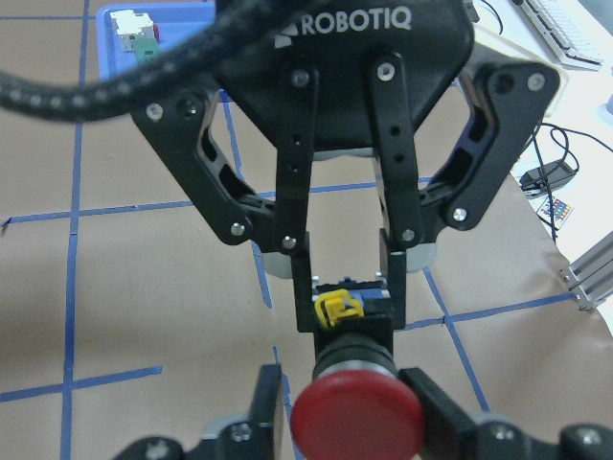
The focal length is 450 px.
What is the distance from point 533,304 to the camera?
0.65m

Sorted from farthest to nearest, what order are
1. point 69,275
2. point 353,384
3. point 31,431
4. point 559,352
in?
point 559,352
point 69,275
point 31,431
point 353,384

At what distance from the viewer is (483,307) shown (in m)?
0.63

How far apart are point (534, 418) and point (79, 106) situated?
0.62 meters

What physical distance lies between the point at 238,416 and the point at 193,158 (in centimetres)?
8.4

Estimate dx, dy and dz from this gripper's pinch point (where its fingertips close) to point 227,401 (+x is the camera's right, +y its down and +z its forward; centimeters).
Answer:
(-10.4, 13.8, 35.0)

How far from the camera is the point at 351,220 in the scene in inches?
26.86

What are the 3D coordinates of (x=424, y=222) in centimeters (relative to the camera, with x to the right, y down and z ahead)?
(4.4, -0.3, 16.7)

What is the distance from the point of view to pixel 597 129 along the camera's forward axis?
3.266 feet

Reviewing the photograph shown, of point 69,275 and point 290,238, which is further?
point 69,275

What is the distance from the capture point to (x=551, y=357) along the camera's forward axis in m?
0.60

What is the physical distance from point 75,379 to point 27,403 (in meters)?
0.05

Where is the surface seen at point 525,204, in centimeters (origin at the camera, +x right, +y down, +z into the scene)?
(36.8, -4.3, 75.6)

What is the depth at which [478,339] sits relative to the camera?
1.970 ft

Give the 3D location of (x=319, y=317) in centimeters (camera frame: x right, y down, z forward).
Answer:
(0.4, 3.1, 16.0)

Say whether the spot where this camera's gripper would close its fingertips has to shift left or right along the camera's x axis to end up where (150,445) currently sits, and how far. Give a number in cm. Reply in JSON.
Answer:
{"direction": "left", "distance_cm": 4.8}

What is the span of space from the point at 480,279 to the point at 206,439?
61.5cm

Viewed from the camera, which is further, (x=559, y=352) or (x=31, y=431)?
(x=559, y=352)

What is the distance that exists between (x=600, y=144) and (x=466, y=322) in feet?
2.08

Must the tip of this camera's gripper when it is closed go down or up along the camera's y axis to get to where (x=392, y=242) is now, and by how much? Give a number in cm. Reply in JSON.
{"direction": "up", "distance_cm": 5.3}

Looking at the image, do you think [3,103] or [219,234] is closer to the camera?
[3,103]

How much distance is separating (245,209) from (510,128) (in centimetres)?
9.7

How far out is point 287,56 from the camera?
5.38 inches

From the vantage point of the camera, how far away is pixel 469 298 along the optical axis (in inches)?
25.03

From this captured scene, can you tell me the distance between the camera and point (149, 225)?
0.62m

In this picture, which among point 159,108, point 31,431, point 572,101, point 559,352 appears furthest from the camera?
point 572,101

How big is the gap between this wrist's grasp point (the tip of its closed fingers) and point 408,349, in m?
0.45
